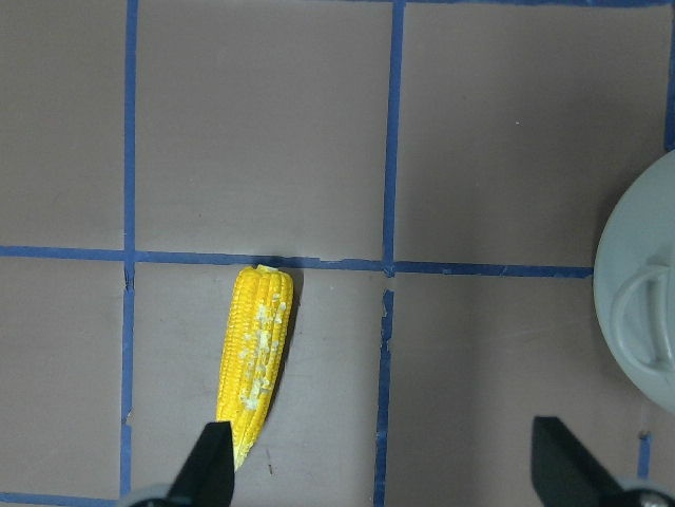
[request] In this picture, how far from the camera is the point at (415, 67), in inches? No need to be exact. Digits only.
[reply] 17
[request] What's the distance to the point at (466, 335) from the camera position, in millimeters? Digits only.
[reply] 442
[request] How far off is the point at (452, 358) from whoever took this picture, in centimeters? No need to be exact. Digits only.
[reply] 44
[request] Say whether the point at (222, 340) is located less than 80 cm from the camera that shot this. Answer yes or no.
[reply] yes
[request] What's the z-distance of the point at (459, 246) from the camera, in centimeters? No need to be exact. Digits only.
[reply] 44
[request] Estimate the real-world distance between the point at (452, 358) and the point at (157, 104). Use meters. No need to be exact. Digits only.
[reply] 0.35
